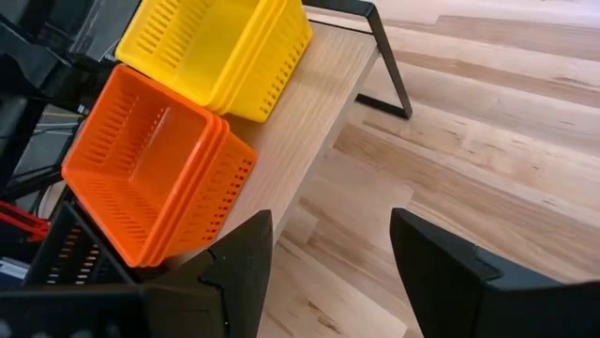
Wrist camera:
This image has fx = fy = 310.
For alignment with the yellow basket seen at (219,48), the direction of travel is left.
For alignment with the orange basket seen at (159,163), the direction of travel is left.
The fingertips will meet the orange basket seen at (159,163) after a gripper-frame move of 15.6 cm left, 4.6 cm down and 19.1 cm forward.
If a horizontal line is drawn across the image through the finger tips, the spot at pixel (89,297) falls below it.
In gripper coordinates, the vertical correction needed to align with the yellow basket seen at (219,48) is 6.3 cm up.
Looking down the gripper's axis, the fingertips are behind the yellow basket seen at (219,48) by 23.2 cm.
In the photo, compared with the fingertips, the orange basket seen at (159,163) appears higher.
